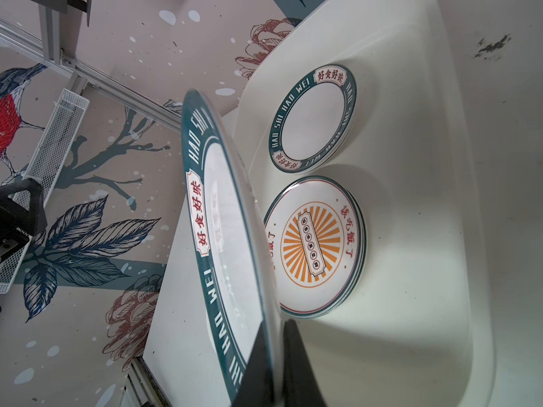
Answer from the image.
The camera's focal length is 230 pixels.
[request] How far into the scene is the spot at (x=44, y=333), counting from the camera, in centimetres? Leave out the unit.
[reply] 60.9
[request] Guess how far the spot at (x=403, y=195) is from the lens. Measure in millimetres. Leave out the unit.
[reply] 260
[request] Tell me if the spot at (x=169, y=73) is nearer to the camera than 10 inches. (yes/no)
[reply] no
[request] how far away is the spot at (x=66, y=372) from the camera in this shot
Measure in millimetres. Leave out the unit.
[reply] 632
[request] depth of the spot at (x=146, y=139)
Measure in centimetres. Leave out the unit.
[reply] 78.1
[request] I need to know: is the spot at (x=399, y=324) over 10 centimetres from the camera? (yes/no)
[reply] yes
